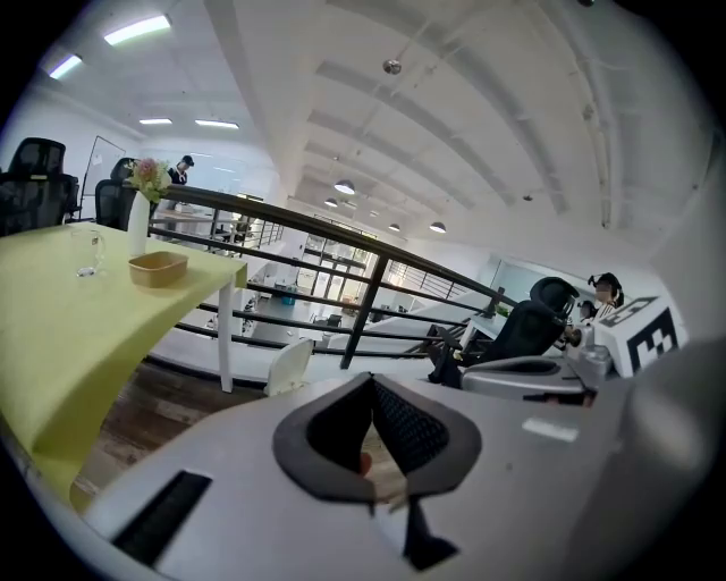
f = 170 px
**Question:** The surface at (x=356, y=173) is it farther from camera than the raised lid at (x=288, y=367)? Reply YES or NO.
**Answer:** YES.

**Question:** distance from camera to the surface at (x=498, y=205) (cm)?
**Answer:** 415.6 centimeters.

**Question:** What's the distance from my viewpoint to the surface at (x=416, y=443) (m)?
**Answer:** 0.060 meters.

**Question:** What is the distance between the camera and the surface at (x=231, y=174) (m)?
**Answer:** 3.505 meters.

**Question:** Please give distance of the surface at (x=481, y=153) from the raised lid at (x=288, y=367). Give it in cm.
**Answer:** 462.8 centimeters.

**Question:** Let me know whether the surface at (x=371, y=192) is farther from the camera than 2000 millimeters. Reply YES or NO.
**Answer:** YES.

